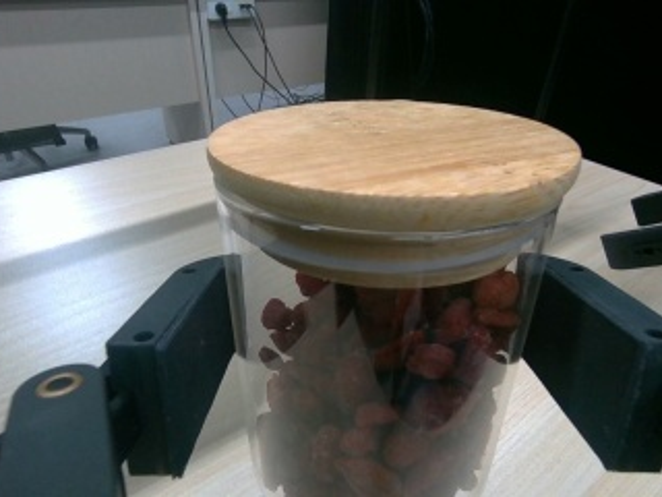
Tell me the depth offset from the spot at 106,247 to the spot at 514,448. -0.119 meters.
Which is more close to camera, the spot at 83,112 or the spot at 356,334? The spot at 356,334.
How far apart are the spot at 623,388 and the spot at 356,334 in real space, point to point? 0.043 meters.
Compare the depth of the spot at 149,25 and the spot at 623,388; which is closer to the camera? The spot at 623,388.
